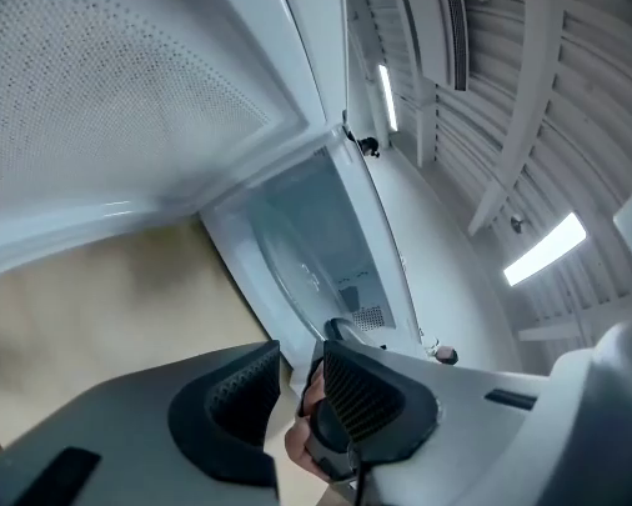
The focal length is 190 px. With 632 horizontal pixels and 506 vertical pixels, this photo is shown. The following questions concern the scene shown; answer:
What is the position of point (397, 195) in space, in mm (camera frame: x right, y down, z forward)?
(1552, -1083, 3375)

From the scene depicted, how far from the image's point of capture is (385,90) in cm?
250.9

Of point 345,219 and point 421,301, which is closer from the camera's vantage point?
point 345,219

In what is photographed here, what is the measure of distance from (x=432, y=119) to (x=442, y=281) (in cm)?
262.8

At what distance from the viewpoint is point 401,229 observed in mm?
3132

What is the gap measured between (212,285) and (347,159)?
25.5cm

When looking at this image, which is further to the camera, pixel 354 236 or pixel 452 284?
pixel 452 284

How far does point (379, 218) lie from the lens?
22.3 cm

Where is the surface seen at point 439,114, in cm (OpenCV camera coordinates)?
(200.9, -221.9, 237.0)

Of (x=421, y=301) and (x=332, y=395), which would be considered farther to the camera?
(x=421, y=301)

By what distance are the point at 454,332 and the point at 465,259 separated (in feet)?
3.690

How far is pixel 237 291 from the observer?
0.308 metres

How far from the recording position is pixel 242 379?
73 millimetres

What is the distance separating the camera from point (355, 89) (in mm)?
3020

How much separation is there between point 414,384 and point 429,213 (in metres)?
3.625

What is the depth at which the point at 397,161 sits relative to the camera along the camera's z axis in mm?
3625

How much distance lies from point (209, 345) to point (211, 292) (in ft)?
0.249

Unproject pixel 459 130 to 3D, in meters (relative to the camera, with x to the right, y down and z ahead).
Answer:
(2.124, -1.786, 2.148)

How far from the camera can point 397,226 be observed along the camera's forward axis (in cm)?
317.5

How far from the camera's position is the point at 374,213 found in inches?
8.74

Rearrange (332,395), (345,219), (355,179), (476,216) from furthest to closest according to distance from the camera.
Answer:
1. (476,216)
2. (345,219)
3. (355,179)
4. (332,395)

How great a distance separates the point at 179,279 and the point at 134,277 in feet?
0.197

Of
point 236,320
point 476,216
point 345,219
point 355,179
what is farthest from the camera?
point 476,216
